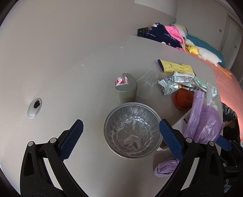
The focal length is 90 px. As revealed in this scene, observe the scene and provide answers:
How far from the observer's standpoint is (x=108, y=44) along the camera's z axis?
0.361 metres

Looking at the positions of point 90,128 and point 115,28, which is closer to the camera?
point 90,128

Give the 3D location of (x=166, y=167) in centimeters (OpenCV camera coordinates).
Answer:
(6.5, 10.3, 9.5)

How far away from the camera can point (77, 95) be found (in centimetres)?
19.8

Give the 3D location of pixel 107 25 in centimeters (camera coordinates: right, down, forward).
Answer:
(-5.8, -28.4, 29.3)

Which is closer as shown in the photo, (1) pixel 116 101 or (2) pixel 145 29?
(1) pixel 116 101

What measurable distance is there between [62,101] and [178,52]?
488 mm

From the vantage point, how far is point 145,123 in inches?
5.92

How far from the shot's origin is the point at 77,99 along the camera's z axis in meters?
0.192

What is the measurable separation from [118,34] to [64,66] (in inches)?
11.55

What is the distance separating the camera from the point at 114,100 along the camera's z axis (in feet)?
0.624

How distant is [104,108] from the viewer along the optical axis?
0.586 ft

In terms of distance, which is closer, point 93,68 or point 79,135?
point 79,135

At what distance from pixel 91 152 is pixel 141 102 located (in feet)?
0.441

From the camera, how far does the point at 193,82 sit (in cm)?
14.7

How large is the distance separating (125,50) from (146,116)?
0.283 meters

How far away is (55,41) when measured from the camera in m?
0.176
